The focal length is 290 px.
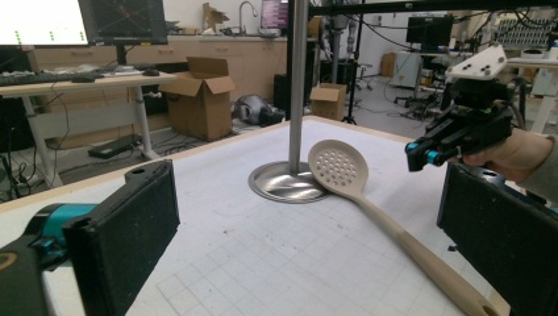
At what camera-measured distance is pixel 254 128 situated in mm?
2635

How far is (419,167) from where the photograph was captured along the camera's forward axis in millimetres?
327

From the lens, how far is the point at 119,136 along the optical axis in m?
2.356

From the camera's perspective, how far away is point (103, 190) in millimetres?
443

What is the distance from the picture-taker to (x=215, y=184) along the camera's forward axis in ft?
1.536

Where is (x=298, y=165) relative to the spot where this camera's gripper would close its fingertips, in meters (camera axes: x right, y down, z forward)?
(0.022, 0.005, 0.372)

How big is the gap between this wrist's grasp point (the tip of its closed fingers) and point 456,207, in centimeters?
5.2

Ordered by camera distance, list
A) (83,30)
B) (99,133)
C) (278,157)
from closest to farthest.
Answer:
1. (278,157)
2. (83,30)
3. (99,133)

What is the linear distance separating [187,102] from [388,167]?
2.157 m

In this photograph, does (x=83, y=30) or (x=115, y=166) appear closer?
(x=83, y=30)

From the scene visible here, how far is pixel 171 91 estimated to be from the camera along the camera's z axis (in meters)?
2.347

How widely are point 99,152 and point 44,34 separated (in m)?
0.821

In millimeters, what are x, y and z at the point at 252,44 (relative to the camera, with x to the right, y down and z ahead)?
(-293, -1224, 3067)

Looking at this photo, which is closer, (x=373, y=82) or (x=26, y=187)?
(x=26, y=187)

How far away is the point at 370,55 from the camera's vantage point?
173.76 inches

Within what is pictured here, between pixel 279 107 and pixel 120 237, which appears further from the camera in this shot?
pixel 279 107

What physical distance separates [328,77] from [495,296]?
3479 millimetres

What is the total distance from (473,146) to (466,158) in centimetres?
1.8

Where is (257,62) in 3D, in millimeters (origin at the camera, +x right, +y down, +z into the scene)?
(-245, -1063, 3181)

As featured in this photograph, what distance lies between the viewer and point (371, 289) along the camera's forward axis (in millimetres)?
280

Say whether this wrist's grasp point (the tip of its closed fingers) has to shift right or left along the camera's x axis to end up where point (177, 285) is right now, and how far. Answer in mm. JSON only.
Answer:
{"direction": "left", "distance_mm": 110}

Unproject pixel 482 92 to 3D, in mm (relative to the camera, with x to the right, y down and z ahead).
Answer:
(225, -72, 315)

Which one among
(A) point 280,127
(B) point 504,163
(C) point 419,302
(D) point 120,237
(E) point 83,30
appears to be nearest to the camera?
(D) point 120,237

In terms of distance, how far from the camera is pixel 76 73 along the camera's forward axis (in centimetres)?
151.5

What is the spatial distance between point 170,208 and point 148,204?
0.047ft

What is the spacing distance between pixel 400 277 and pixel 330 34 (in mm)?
3394

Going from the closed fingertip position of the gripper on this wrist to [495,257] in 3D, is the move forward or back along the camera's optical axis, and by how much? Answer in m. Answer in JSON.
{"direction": "back", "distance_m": 0.044}
